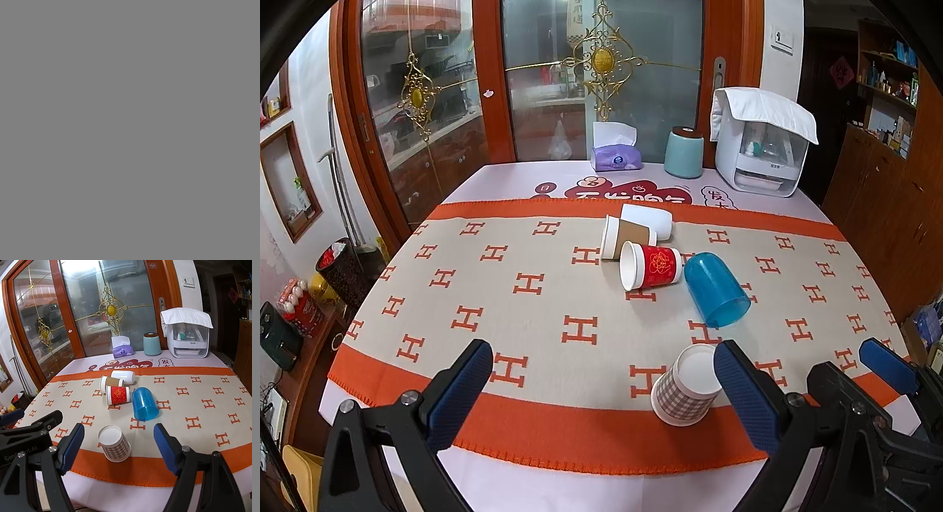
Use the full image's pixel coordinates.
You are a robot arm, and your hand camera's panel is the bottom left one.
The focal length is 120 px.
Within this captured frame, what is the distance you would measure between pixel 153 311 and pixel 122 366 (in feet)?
1.494

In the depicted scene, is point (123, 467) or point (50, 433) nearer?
point (123, 467)

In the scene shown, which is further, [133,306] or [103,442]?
[133,306]

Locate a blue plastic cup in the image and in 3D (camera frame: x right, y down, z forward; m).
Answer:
[144, 404], at (0.053, 0.050, 0.326)

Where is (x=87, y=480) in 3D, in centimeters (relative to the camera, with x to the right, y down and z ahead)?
(-9.4, 23.5, 21.5)

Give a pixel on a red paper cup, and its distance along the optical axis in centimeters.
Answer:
(117, 395), 39.2 centimeters

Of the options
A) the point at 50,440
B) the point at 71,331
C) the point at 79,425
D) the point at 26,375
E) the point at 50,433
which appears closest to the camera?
the point at 50,440

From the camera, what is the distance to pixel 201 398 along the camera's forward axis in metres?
0.379

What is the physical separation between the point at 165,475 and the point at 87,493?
193 millimetres

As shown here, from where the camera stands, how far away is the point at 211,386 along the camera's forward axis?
41.8cm

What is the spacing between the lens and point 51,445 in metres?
0.080

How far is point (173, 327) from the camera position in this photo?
1.832 feet

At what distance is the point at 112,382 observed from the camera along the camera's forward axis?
0.447 meters

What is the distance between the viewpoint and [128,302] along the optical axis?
26.31 inches

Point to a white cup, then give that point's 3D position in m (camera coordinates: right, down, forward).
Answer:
(123, 377), at (-0.010, -0.037, 0.484)

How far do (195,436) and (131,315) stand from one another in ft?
2.597

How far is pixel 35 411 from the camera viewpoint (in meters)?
0.465

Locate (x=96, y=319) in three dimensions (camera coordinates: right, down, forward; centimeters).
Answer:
(-21.2, -49.7, 76.3)

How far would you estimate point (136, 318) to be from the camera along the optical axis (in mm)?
735

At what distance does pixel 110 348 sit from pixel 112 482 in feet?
2.847

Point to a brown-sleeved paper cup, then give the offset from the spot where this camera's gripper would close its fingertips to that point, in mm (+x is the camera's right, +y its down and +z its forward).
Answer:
(111, 382), offset (-49, -57, 320)
